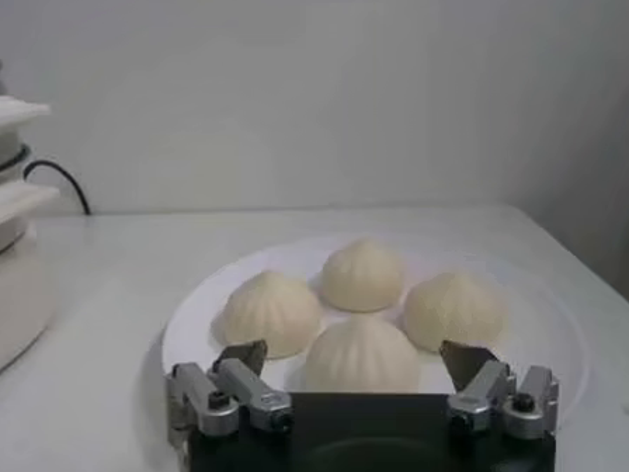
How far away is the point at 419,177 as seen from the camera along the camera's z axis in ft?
2.214

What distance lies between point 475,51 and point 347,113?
0.616 ft

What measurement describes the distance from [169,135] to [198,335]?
0.369 m

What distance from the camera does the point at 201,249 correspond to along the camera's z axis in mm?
588

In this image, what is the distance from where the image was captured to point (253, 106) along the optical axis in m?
0.634

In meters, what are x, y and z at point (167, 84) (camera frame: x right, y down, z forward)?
(-0.195, -0.201, 0.623)

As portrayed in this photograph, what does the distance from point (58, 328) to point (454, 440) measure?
15.76 inches

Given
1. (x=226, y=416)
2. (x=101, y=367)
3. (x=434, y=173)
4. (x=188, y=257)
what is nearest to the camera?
(x=226, y=416)

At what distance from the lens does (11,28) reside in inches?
23.69

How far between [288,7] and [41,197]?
15.22 inches

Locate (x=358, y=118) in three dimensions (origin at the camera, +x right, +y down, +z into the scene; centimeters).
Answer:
(6.2, -16.3, 64.1)

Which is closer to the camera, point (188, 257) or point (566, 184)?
point (188, 257)

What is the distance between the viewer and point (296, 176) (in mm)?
674

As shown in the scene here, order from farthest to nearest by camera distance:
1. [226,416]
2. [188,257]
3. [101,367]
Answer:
[188,257] → [101,367] → [226,416]

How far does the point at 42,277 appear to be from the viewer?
1.368ft

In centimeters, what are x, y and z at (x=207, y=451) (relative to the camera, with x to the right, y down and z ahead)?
(-3.1, 6.3, 13.5)

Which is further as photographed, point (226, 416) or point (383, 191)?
point (383, 191)

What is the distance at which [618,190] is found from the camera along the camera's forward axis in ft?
2.237

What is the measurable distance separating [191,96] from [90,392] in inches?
16.38

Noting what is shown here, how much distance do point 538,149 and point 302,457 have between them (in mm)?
649

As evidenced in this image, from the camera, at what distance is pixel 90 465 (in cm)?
28.5

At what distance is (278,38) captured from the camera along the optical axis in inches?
23.57
